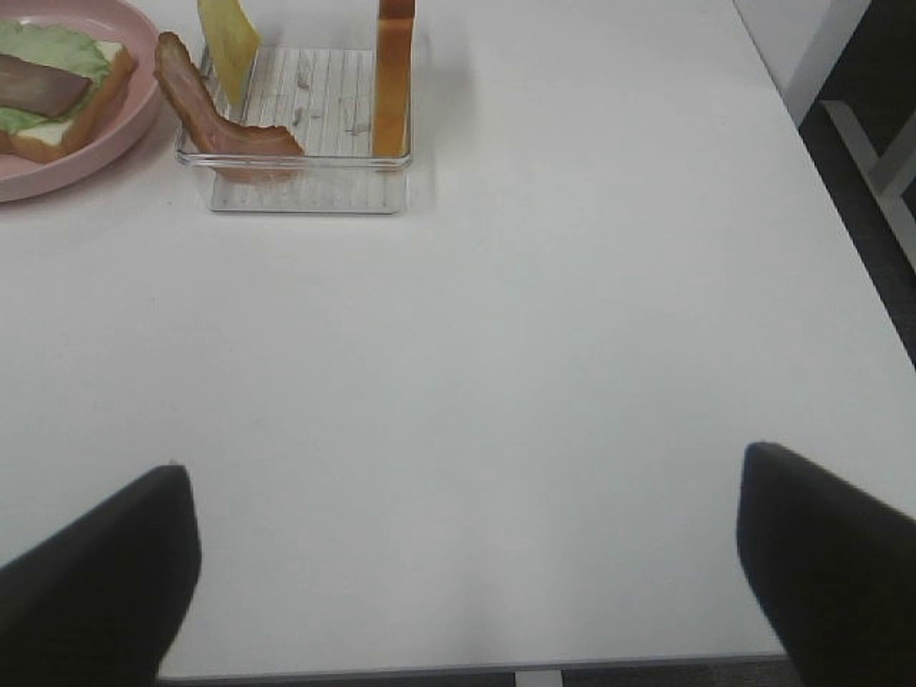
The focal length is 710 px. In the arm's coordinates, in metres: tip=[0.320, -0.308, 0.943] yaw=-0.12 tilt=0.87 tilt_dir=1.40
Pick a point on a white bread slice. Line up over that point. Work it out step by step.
White bread slice: pixel (49, 142)
Going straight down, the gripper lands at: (416, 634)
Error right in the picture ≈ -0.224 m
Error up in the picture ≈ 0.273 m
Picture right, in the arm's axes = (cos(yaw), sin(yaw)) = (cos(-0.12), sin(-0.12)) = (0.993, -0.120)
Picture up, in the arm's axes = (-sin(yaw), cos(yaw)) = (0.120, 0.993)
Move = error right × picture right + error up × picture up = -0.224 × (0.993, -0.120) + 0.273 × (0.120, 0.993) = (-0.190, 0.298) m
Goal = tip + move = (0.320, -0.308) + (-0.190, 0.298) = (0.130, -0.010) m
Length of the move = √((-0.190)² + 0.298²) = 0.353 m
Lined up before the move (within 0.02 m)? 0.353 ≥ 0.02, so no
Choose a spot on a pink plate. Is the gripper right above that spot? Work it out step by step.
Pink plate: pixel (116, 132)
Going straight down, the gripper lands at: (416, 634)
Error right in the picture ≈ -0.184 m
Error up in the picture ≈ 0.277 m
Picture right, in the arm's axes = (cos(yaw), sin(yaw)) = (cos(-0.12), sin(-0.12)) = (0.993, -0.120)
Picture up, in the arm's axes = (-sin(yaw), cos(yaw)) = (0.120, 0.993)
Move = error right × picture right + error up × picture up = -0.184 × (0.993, -0.120) + 0.277 × (0.120, 0.993) = (-0.149, 0.297) m
Goal = tip + move = (0.320, -0.308) + (-0.149, 0.297) = (0.171, -0.011) m
Length of the move = √((-0.149)² + 0.297²) = 0.332 m
Lined up (within 0.02 m)? 0.332 ≥ 0.02, so no
